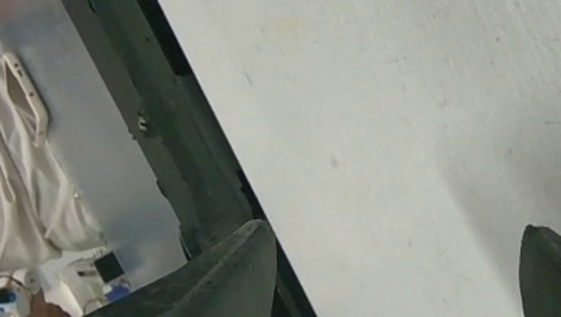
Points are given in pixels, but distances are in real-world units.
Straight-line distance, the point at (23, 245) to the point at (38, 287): 0.109 m.
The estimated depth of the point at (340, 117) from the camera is 0.223 m.
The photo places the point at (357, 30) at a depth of 0.192 m.
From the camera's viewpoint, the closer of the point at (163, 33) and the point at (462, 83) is the point at (462, 83).
